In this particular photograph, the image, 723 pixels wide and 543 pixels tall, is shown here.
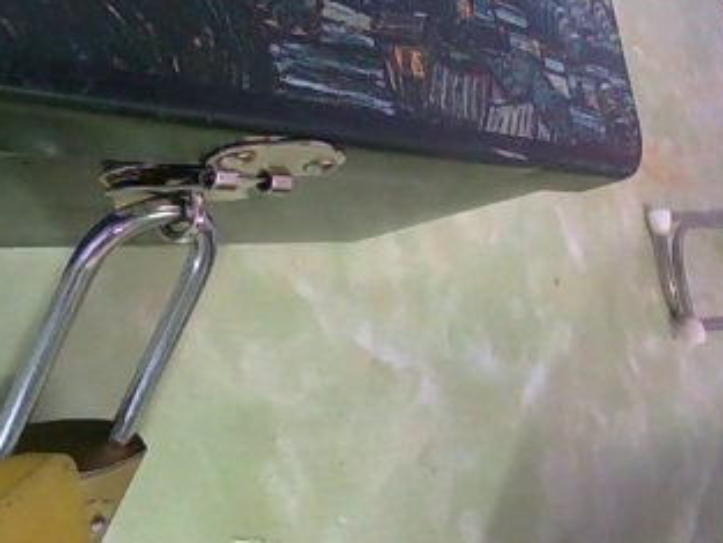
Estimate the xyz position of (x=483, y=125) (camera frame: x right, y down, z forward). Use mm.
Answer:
(21, -25, 155)

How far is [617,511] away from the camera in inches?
13.90

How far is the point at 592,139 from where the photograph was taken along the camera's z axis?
191 mm

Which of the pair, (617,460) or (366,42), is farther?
(617,460)

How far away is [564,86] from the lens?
0.185 m

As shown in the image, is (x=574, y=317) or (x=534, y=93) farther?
(x=574, y=317)

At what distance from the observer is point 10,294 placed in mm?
179

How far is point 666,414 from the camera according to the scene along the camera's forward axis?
0.408 m

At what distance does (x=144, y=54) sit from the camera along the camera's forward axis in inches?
3.97

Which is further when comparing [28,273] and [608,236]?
[608,236]

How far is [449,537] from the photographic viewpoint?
0.882 feet

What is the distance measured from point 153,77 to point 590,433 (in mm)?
282

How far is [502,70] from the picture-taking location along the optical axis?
16.5 centimetres

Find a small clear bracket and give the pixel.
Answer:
[721, 269]

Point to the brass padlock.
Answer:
(72, 447)

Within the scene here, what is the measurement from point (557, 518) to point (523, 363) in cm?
5.4

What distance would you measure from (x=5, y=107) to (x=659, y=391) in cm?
36.5

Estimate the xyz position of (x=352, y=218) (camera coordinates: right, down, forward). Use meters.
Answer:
(-0.002, -0.012, 0.208)
